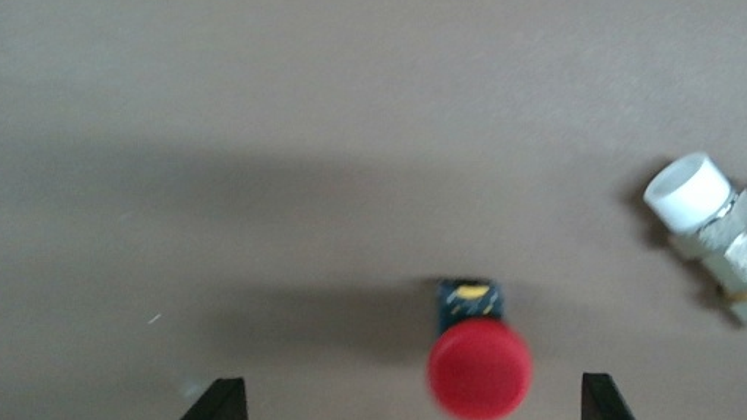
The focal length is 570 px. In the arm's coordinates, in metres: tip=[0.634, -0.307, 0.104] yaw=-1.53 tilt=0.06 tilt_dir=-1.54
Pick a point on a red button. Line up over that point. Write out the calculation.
Red button: at (479, 370)
Going straight down, the gripper lands at: (418, 283)
Gap right in the picture: about 0.022 m
Gap up in the picture: about -0.012 m
Picture right, in the arm's axes = (cos(yaw), sin(yaw)) = (cos(-1.53), sin(-1.53)) = (0.041, -0.999)
Picture up, in the arm's axes = (-sin(yaw), cos(yaw)) = (0.999, 0.041)
Move = gap right * picture right + gap up * picture up = 0.022 * (0.041, -0.999) + (-0.012) * (0.999, 0.041) = (-0.011, -0.022) m
Goal = tip + move = (0.634, -0.307) + (-0.011, -0.022) = (0.623, -0.329) m
Length of the move = sqrt((-0.011)^2 + (-0.022)^2) = 0.025 m
Lined up before the move (within 0.02 m)? 0.025 >= 0.02, so no
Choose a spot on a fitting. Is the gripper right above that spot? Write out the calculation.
Fitting: at (737, 250)
Going straight down, the gripper lands at: (418, 283)
Gap right in the picture: about 0.140 m
Gap up in the picture: about 0.018 m
Picture right, in the arm's axes = (cos(yaw), sin(yaw)) = (cos(-1.53), sin(-1.53)) = (0.041, -0.999)
Picture up, in the arm's axes = (-sin(yaw), cos(yaw)) = (0.999, 0.041)
Move = gap right * picture right + gap up * picture up = 0.140 * (0.041, -0.999) + 0.018 * (0.999, 0.041) = (0.024, -0.139) m
Goal = tip + move = (0.634, -0.307) + (0.024, -0.139) = (0.658, -0.446) m
Length of the move = sqrt(0.024^2 + (-0.139)^2) = 0.141 m
Lined up (within 0.02 m)? 0.141 >= 0.02, so no
